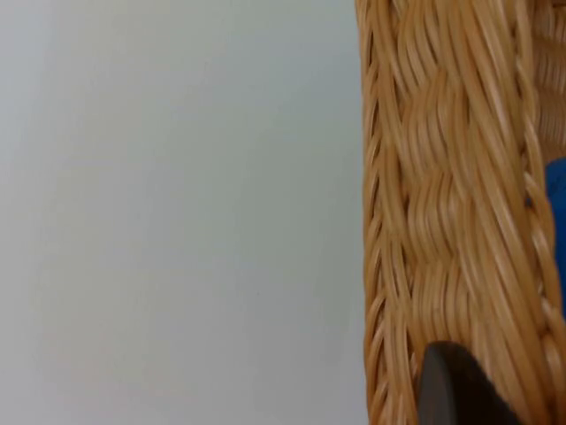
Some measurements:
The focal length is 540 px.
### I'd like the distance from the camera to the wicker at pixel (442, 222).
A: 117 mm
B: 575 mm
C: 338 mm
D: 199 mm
A

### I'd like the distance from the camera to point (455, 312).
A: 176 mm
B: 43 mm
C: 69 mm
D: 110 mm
D

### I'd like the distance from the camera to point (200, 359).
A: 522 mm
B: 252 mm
B

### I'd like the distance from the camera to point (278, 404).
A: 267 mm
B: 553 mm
A

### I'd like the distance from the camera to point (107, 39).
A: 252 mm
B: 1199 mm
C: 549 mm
A

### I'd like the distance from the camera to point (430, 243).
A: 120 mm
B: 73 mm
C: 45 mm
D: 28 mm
A

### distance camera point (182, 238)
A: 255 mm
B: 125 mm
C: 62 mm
A

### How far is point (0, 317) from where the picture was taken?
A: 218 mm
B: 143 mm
A

